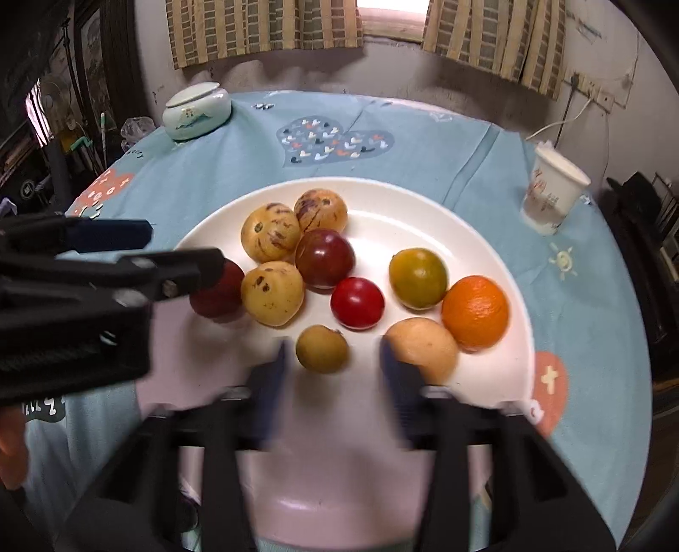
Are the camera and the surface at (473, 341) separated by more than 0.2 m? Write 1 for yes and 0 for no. 0
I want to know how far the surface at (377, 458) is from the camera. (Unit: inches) 4.7 in.
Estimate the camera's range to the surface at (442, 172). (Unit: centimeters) 27.8 cm.
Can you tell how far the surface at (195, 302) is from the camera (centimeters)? 14.4 cm.
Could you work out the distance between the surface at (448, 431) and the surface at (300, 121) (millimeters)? 426 mm.
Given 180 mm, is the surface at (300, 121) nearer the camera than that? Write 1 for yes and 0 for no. 0
